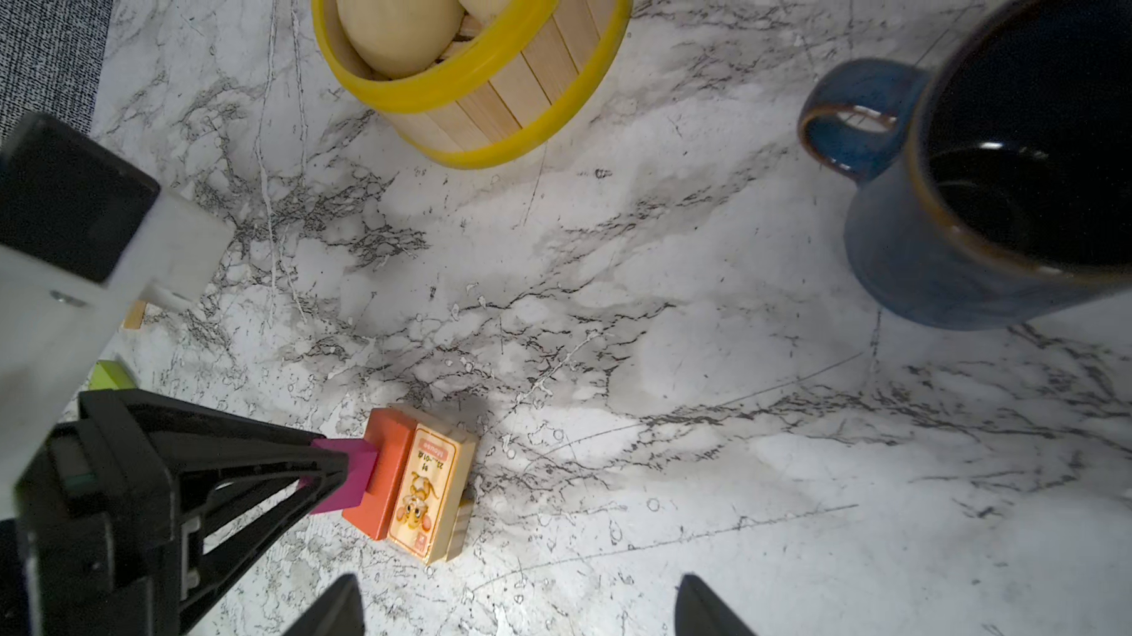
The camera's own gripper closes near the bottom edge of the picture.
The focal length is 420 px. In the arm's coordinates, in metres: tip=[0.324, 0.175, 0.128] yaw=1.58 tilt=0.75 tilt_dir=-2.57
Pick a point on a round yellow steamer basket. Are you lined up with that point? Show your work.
Round yellow steamer basket: pixel (498, 97)
Where the gripper would land, going straight down: (624, 510)
Gap right in the image ≈ -0.042 m
Gap up in the image ≈ 0.181 m
Image right, in the arm's axes = (cos(yaw), sin(yaw)) = (cos(1.58), sin(1.58)) = (-0.009, 1.000)
Image up, in the arm's axes = (-sin(yaw), cos(yaw)) = (-1.000, -0.009)
Move = gap right × image right + gap up × image up = -0.042 × (-0.009, 1.000) + 0.181 × (-1.000, -0.009) = (-0.181, -0.044) m
Goal = tip + move = (0.324, 0.175) + (-0.181, -0.044) = (0.143, 0.131) m
Length of the move = √((-0.181)² + (-0.044)²) = 0.186 m
Lined up (within 0.02 m)? 0.186 ≥ 0.02, so no
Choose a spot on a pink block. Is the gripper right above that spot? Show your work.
Pink block: pixel (347, 496)
Where the gripper would land, going straight down: (624, 510)
Gap right in the image ≈ -0.130 m
Gap up in the image ≈ 0.004 m
Image right, in the arm's axes = (cos(yaw), sin(yaw)) = (cos(1.58), sin(1.58)) = (-0.009, 1.000)
Image up, in the arm's axes = (-sin(yaw), cos(yaw)) = (-1.000, -0.009)
Move = gap right × image right + gap up × image up = -0.130 × (-0.009, 1.000) + 0.004 × (-1.000, -0.009) = (-0.003, -0.130) m
Goal = tip + move = (0.324, 0.175) + (-0.003, -0.130) = (0.321, 0.045) m
Length of the move = √((-0.003)² + (-0.130)²) = 0.130 m
Lined up (within 0.02 m)? 0.130 ≥ 0.02, so no
